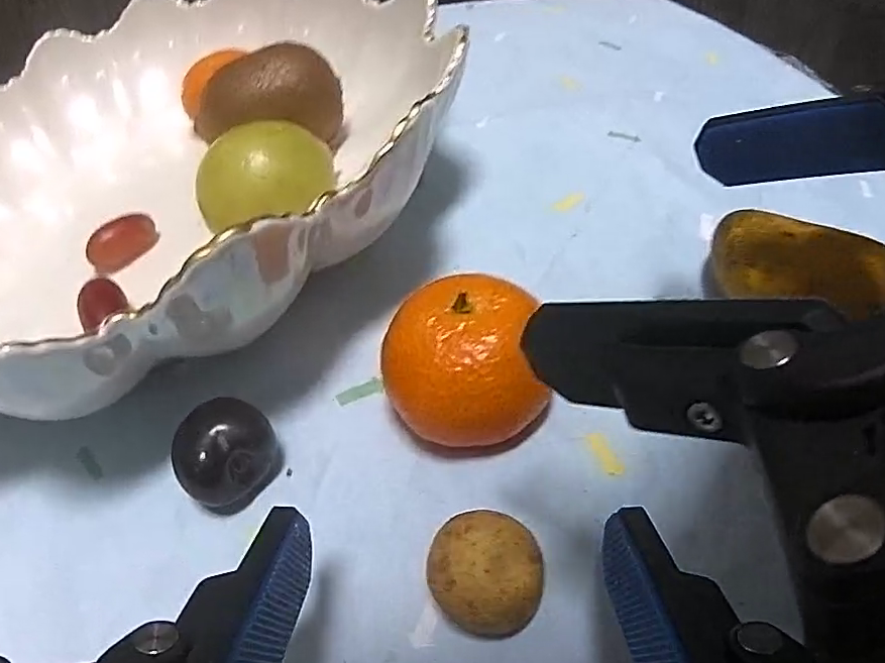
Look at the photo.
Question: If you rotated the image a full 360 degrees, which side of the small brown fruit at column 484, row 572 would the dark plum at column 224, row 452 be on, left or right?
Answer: left

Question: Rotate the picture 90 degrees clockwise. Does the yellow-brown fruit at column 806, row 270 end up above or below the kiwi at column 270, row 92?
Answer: below

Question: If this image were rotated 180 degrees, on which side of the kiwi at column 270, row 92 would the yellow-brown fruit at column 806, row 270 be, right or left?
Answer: left

